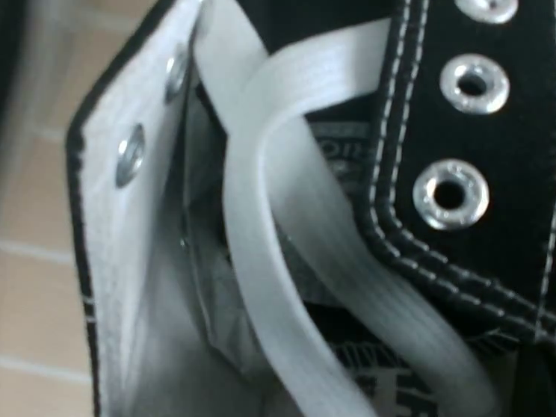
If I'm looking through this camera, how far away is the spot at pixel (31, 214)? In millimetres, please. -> 248
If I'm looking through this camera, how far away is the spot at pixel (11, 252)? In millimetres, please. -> 250
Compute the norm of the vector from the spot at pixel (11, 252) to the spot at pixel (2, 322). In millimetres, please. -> 26
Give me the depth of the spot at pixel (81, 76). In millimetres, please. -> 241
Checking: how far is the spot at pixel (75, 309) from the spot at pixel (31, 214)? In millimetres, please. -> 38
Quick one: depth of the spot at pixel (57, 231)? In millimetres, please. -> 248
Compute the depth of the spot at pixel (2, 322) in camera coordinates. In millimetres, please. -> 252
